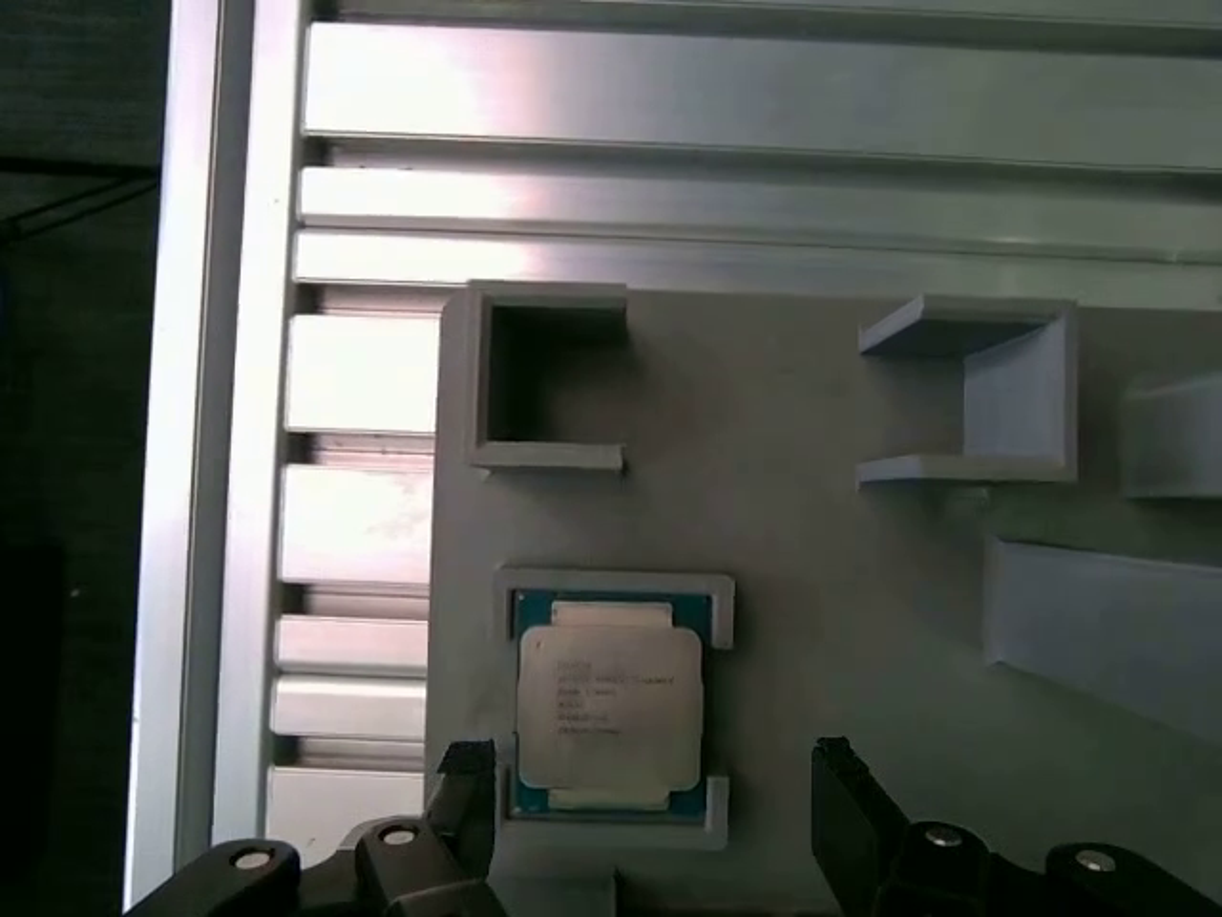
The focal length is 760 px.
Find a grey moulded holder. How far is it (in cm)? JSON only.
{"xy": [1016, 344], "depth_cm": 17.0}
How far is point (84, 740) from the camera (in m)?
1.03
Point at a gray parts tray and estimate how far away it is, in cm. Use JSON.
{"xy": [1169, 415], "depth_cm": 18.0}
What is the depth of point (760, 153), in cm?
20.3
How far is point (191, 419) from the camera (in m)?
0.20
